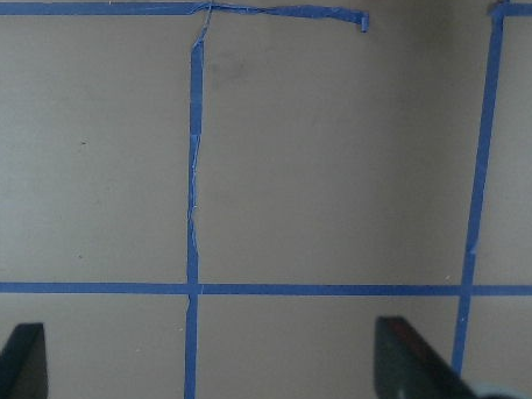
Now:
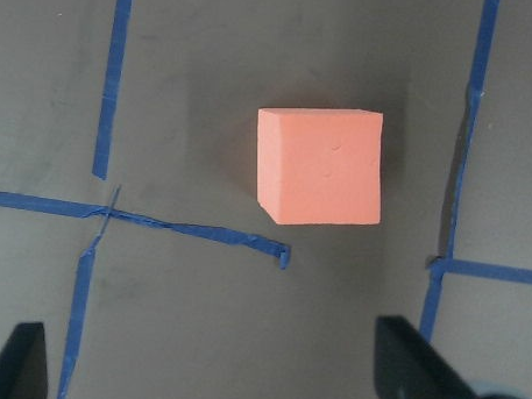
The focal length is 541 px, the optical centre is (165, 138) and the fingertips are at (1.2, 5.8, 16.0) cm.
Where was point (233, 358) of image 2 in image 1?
[331, 117]
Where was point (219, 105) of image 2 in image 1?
out of view
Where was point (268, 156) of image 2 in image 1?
out of view
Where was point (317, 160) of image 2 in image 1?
out of view
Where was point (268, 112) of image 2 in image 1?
out of view
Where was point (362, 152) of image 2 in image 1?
out of view
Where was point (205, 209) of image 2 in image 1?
out of view
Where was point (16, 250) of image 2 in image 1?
[138, 51]
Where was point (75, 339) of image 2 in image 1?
[197, 119]
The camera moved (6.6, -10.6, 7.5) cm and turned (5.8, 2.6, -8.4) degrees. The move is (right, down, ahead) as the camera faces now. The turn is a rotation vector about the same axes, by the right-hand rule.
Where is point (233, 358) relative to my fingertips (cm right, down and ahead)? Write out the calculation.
In image 1: (331, 117)
Lens distortion: small
Without the rotation = (331, 117) rotated by (-5.8, -2.6, 8.4) degrees = (302, 194)
Disparity in y = 194 - 358 = -164 px
Pixels from centre = 194 - 138 = 56 px
Depth = (focal length × move down - pixels from centre × move ahead) / disparity = (541 × (-10.6) - 56 × 7.5) / (-164) = (-5734.6 - 420) / (-164) = -6154.6 / (-164) = 37.5 cm
Right of the camera = (x - centre x) × depth / focal length = (233 - 165) × 37.5 / 541 = 4.7 cm
Down from the camera = (y - centre y) × depth / focal length = (358 - 138) × 37.5 / 541 = 15.2 cm
Offset = (right, down, depth) - fingertips = (4.7, 15.2, 37.5) - (1.2, 5.8, 16.0) = (3.5, 9.4, 21.5) cm
Is that point where the fingertips would close? no
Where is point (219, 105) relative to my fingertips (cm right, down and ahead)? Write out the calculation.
In image 1: out of view, so can't triangulate
Estimated depth ≈ 35.5 cm
Right of the camera = (x - centre x) × depth / focal length = (219 - 165) × 35.5 / 541 = 3.5 cm
Down from the camera = (y - centre y) × depth / focal length = (105 - 138) × 35.5 / 541 = -2.2 cm
Offset = (right, down, depth) - fingertips = (3.5, -2.2, 35.5) - (1.2, 5.8, 16.0) = (2.3, -8.0, 19.5) cm
Is that point where the fingertips would close? no
